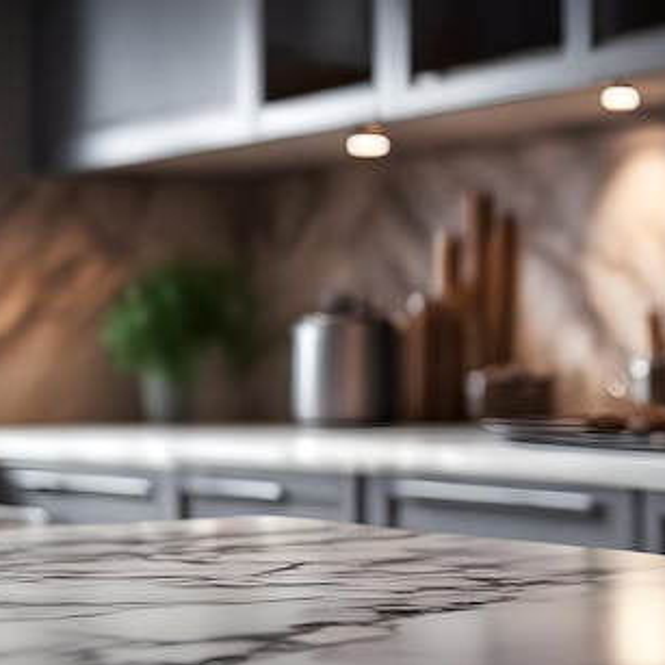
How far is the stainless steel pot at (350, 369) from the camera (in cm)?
358.2
